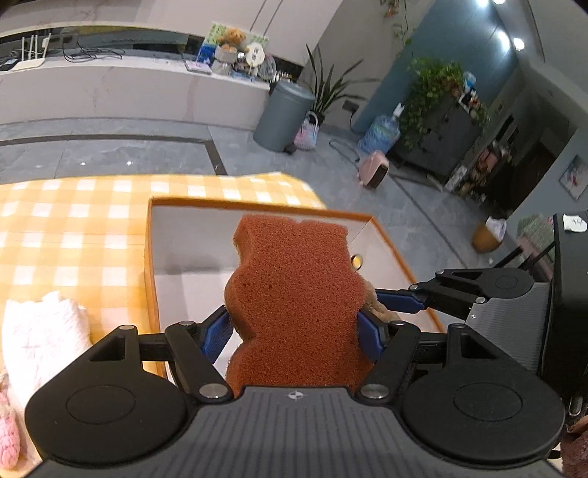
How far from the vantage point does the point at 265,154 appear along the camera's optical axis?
149.5cm

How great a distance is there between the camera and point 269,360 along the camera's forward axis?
4.18 inches

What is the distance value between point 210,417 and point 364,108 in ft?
8.17

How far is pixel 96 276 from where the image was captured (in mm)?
236

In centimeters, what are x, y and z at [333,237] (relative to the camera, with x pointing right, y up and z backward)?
(1.9, 0.4, -13.7)

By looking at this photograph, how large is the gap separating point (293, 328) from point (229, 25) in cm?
177.0

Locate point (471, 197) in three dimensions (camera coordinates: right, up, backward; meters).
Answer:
(2.824, 0.773, -3.695)

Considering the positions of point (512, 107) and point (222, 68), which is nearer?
point (222, 68)

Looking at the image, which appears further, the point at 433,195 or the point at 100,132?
the point at 433,195

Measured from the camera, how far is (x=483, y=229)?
1.97 metres

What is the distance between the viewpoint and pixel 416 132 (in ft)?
7.24

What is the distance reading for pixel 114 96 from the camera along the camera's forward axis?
1.04 metres

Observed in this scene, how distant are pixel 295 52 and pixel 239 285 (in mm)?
1928

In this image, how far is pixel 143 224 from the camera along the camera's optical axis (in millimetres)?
311

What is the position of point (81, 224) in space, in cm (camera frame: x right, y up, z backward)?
(-26.4, 2.6, -26.3)

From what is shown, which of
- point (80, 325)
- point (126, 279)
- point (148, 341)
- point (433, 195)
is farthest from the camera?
point (433, 195)

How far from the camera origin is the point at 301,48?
1510 millimetres

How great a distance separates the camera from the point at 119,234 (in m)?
0.28

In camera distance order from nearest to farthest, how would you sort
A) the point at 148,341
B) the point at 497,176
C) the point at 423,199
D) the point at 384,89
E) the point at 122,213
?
1. the point at 148,341
2. the point at 122,213
3. the point at 384,89
4. the point at 423,199
5. the point at 497,176

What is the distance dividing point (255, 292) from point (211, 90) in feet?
5.06

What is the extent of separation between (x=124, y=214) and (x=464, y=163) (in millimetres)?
4076

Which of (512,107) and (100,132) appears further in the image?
(512,107)
